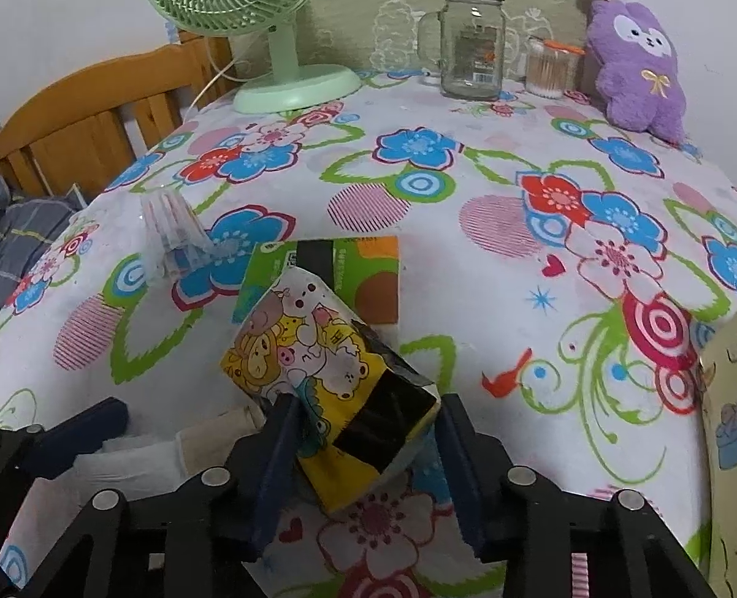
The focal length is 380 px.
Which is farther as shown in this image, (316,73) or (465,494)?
(316,73)

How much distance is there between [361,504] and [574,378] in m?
0.103

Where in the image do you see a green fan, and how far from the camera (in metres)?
(248,0), 0.275 metres

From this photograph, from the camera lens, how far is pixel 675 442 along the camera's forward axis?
0.379ft

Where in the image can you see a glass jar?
(472, 43)

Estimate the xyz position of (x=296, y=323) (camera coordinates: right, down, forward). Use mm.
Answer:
(-24, 8, 124)

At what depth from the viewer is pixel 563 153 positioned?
288mm

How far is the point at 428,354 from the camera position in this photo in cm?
16.0

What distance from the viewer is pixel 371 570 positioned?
0.102m

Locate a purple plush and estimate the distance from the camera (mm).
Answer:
[637,68], 302 mm

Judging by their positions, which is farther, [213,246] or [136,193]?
[136,193]

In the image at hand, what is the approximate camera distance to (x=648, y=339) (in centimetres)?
15.4

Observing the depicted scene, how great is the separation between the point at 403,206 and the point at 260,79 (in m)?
0.372

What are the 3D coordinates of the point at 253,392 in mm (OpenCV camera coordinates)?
(-41, 33, 129)

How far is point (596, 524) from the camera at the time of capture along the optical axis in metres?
0.061

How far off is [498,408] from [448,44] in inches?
15.24

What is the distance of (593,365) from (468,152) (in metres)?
0.206

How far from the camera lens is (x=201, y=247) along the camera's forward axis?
209mm

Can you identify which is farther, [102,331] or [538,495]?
[102,331]

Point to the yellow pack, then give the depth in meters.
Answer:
[331,374], 0.113 meters

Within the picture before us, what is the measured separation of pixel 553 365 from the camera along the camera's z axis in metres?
0.150

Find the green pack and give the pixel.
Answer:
[352,273]
